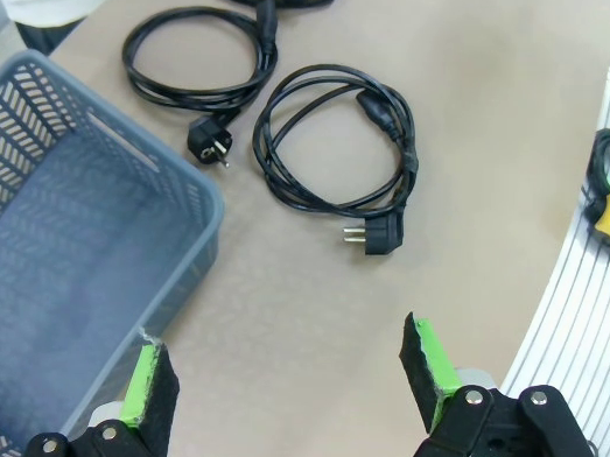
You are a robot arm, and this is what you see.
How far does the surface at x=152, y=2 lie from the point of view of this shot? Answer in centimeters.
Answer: About 42 centimeters from the camera.
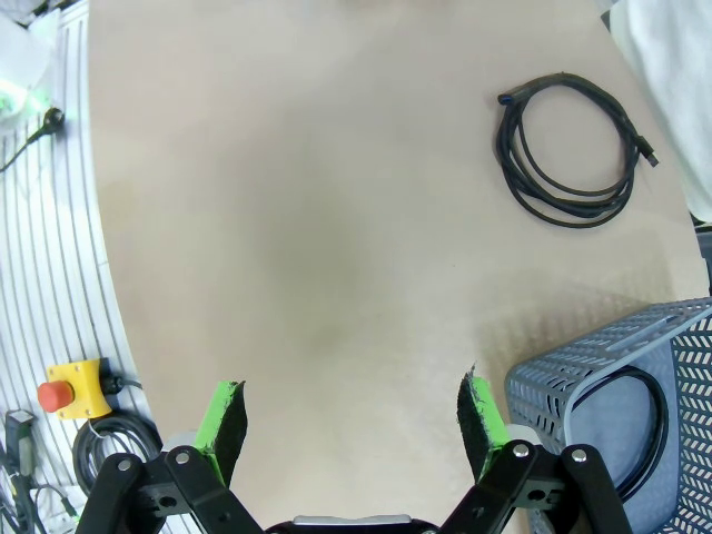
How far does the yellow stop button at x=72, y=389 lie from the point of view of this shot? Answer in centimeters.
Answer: About 40 centimeters from the camera.
